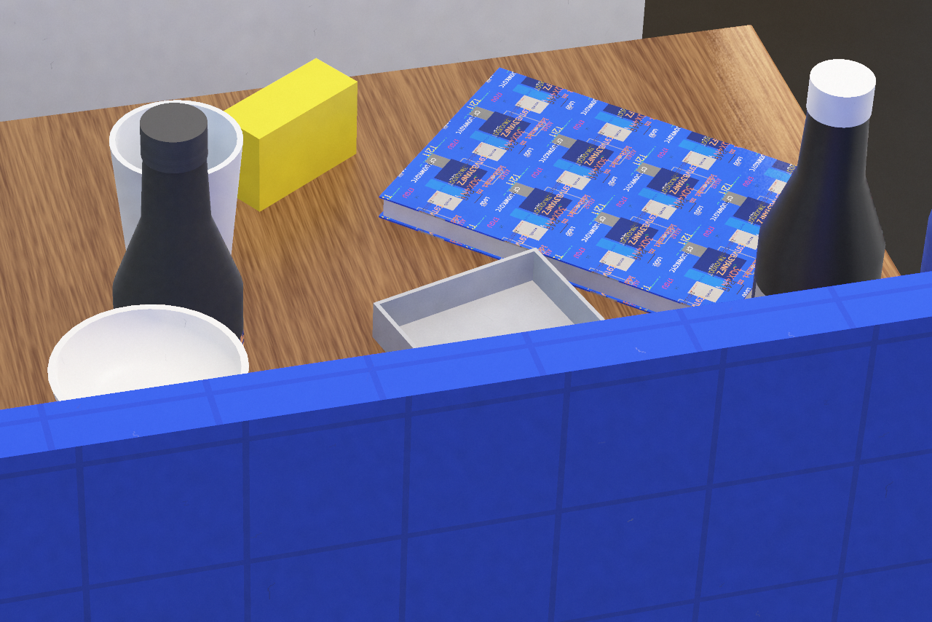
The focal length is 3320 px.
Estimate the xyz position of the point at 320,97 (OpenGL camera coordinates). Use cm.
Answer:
(-7.9, 11.5, -180.0)

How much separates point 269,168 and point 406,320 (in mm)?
128

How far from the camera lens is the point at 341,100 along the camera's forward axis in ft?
5.936

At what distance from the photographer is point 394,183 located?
5.904 ft

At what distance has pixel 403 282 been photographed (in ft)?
5.761

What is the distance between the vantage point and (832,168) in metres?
1.526

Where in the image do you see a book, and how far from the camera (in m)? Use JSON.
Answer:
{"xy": [593, 194], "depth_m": 1.798}

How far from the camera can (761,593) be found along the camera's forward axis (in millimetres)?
1026

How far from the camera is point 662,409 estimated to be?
0.965 meters

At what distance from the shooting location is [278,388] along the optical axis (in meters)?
0.936

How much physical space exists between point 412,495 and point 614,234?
822 mm

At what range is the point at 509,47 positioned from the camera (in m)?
2.188

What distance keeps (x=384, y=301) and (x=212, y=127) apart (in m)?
0.126

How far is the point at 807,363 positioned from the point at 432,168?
85.5cm

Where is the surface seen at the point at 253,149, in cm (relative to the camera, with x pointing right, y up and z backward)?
(-11.4, 8.6, -177.7)

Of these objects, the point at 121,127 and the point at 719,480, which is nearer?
the point at 719,480

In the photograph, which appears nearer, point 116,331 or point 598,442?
point 598,442

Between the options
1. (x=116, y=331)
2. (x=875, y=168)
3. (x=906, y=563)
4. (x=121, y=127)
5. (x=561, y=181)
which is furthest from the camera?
(x=875, y=168)
